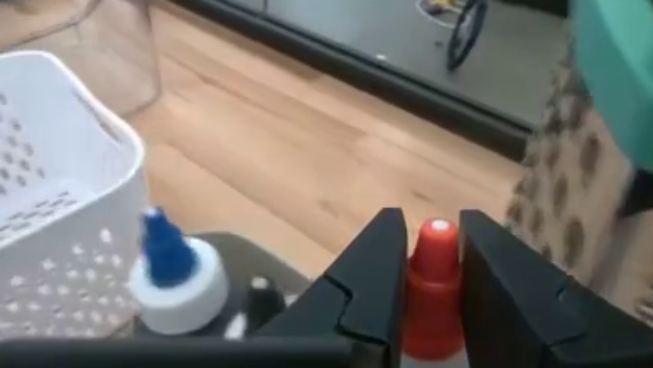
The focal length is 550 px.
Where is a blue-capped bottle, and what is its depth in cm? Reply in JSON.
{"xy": [172, 272], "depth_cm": 15.9}
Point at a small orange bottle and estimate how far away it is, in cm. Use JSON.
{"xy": [432, 311], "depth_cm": 9.1}
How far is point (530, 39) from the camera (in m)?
2.213
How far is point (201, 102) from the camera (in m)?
0.413
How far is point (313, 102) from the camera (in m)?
0.413
